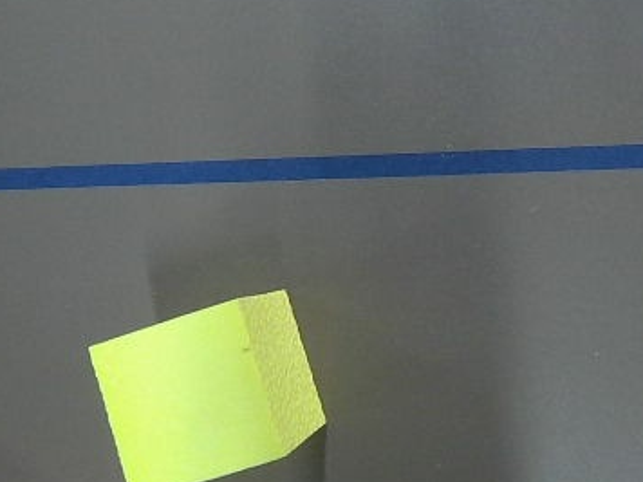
- pixel (313, 338) depth value (inches): 14.4
- depth reading for pixel (490, 403) (inches): 13.6
- range to pixel (423, 475) (inches): 13.9
- distance camera to pixel (136, 228) (inches): 15.1
- Distance (pixel (306, 17), pixel (313, 338)) (inches): 5.5
